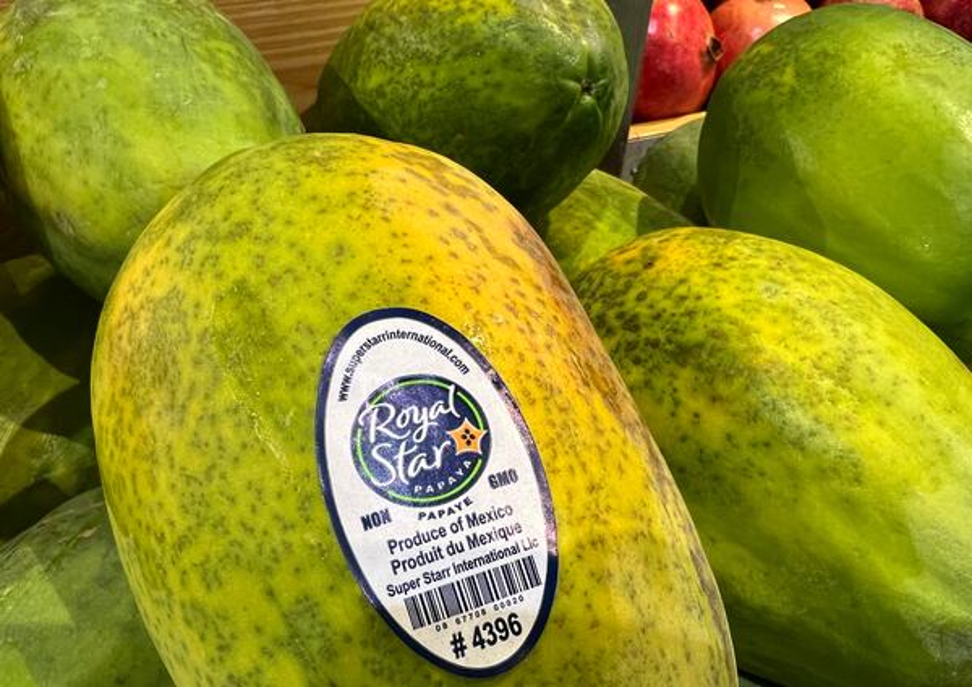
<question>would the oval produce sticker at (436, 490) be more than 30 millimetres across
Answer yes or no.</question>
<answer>Yes.</answer>
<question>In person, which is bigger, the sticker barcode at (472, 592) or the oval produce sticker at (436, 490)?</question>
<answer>The oval produce sticker.</answer>
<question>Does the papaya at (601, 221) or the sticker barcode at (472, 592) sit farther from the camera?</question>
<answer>The papaya.</answer>
